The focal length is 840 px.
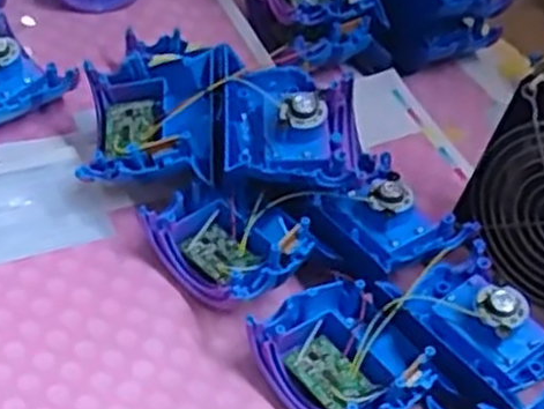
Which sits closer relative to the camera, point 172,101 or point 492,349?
point 492,349

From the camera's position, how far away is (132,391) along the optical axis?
1.397ft

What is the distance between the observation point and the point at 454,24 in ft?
2.157

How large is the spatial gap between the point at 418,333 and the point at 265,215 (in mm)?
112

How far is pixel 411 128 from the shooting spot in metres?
0.625

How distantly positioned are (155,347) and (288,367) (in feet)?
0.236

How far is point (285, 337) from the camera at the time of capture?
448 mm

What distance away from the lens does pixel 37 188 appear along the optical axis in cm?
50.9

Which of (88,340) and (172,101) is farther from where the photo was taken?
(172,101)

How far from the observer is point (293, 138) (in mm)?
502

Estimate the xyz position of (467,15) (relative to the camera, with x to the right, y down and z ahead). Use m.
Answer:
(0.137, -0.133, 0.659)

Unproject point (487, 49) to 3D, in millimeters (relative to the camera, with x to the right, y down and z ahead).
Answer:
(163, -117, 706)

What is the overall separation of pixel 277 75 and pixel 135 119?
90 millimetres

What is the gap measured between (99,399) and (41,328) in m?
0.056

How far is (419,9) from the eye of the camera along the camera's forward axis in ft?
2.086

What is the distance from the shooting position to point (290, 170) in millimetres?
493

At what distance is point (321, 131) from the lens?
501 millimetres

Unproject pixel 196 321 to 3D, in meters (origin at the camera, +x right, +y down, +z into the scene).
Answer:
(-0.042, 0.066, 0.468)

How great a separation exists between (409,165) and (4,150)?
271 millimetres

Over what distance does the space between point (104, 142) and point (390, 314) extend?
19.7cm
